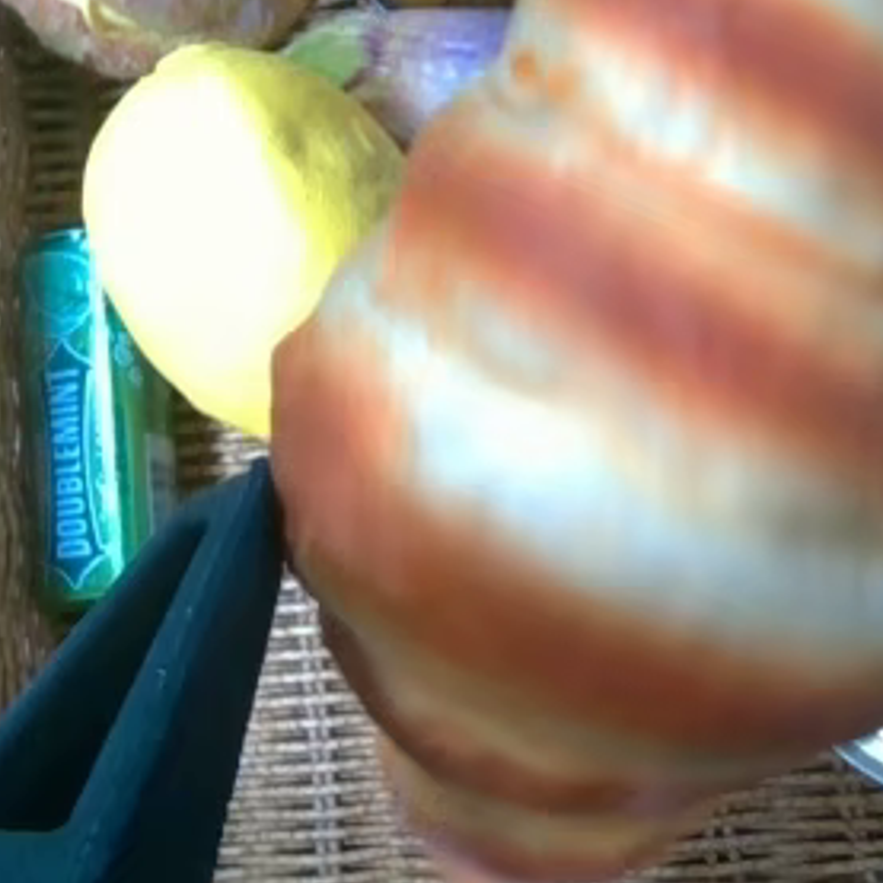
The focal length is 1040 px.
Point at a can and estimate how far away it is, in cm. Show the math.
Location: (97, 400)
Edges: (26, 425), (169, 414)
Apparent size = √((169 − 26)² + (425 − 414)²) = 143 px
Physical size ≈ 3.1 cm
Depth = focal length × physical size / apparent size = 1040 × 3.1 / 143 = 22.5 cm
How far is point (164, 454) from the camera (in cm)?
23.2
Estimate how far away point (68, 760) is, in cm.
8.9
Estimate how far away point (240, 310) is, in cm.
18.4
